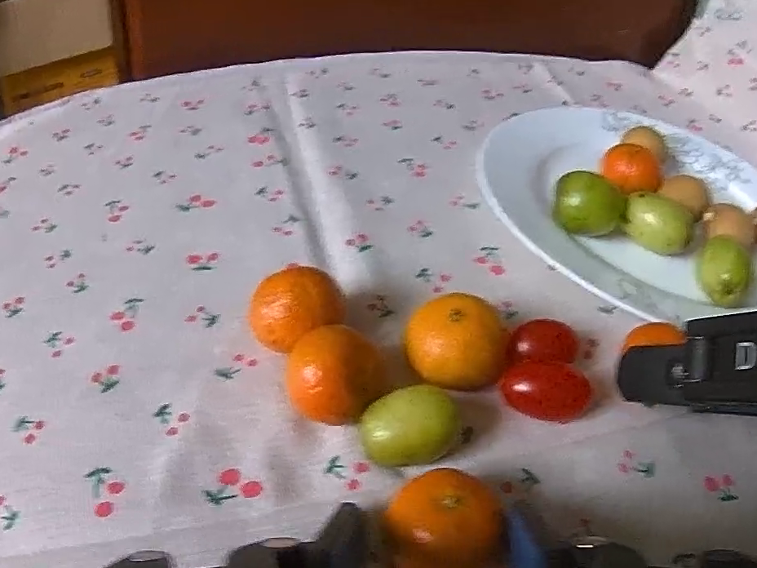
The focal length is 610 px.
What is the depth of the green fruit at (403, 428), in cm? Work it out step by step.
Physical size ≈ 2.9 cm
Opposite edges: (360, 439), (458, 414)
Apparent size = √((458 − 360)² + (439 − 414)²) = 101 px
Distance = focal length × physical size ÷ apparent size = 610 × 2.9 ÷ 101 = 17.5 cm
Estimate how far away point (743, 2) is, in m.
0.37
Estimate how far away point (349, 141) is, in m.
0.31
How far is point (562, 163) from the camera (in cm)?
31.0
